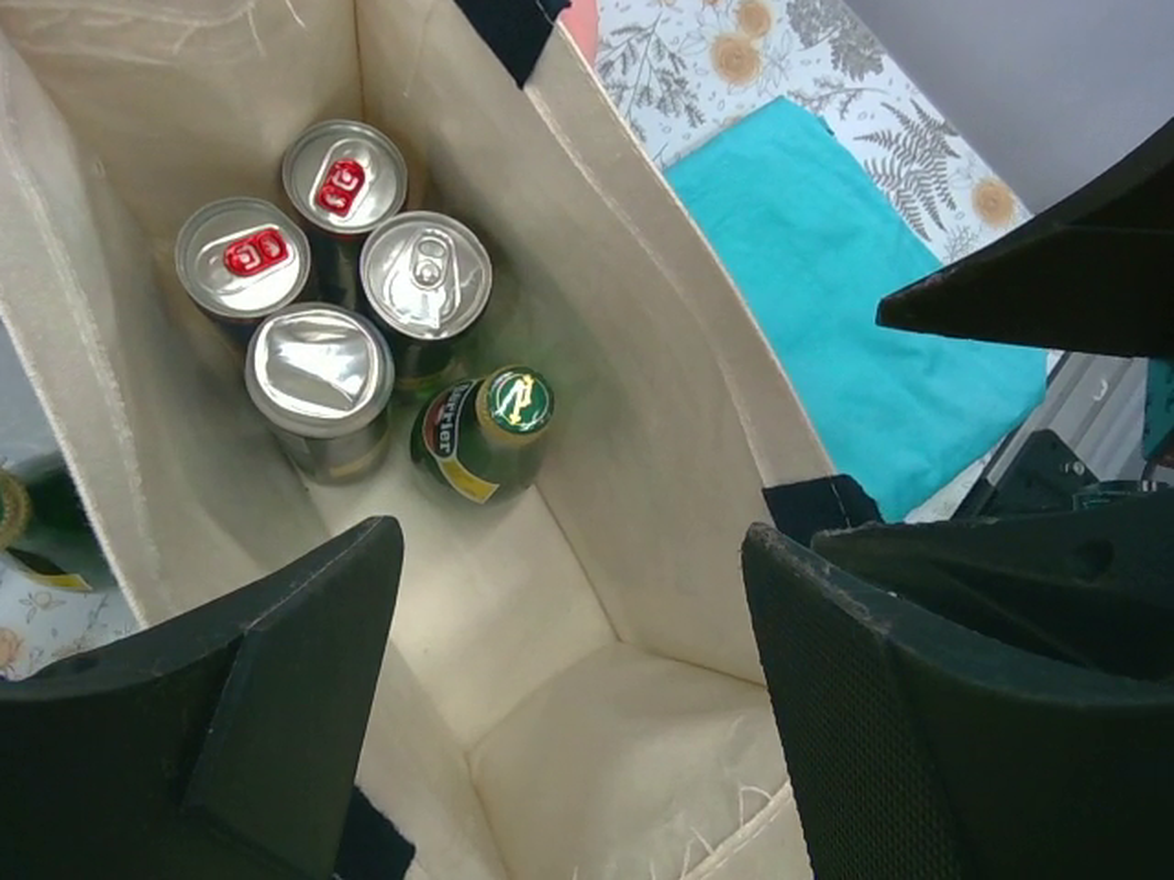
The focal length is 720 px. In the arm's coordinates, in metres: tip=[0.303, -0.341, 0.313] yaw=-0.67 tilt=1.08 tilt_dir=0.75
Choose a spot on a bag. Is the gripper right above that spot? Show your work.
Bag: at (573, 728)
Where the gripper would land: (436, 563)
Gap right in the image ≈ 0.053 m
Gap up in the image ≈ -0.074 m
Image right, in the arm's axes = (cos(yaw), sin(yaw)) = (cos(-0.67), sin(-0.67)) = (0.784, -0.621)
Image up, in the arm's axes = (-sin(yaw), cos(yaw)) = (0.621, 0.784)
Move = gap right × image right + gap up × image up = 0.053 × (0.784, -0.621) + (-0.074) × (0.621, 0.784) = (-0.004, -0.091) m
New position = tip + move = (0.303, -0.341) + (-0.004, -0.091) = (0.299, -0.432) m
Length of the move = √((-0.004)² + (-0.091)²) = 0.091 m
Lined up (within 0.02 m)? 0.091 ≥ 0.02, so no
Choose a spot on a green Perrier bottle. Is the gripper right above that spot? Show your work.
Green Perrier bottle: at (479, 439)
Where the gripper would land: (436, 563)
Gap right in the image ≈ 0.000 m
Gap up in the image ≈ 0.045 m
Image right, in the arm's axes = (cos(yaw), sin(yaw)) = (cos(-0.67), sin(-0.67)) = (0.784, -0.621)
Image up, in the arm's axes = (-sin(yaw), cos(yaw)) = (0.621, 0.784)
Move = gap right × image right + gap up × image up = 0.000 × (0.784, -0.621) + 0.045 × (0.621, 0.784) = (0.028, 0.035) m
New position = tip + move = (0.303, -0.341) + (0.028, 0.035) = (0.331, -0.306) m
Length of the move = √(0.028² + 0.035²) = 0.045 m
Lined up (within 0.02 m)? 0.045 ≥ 0.02, so no
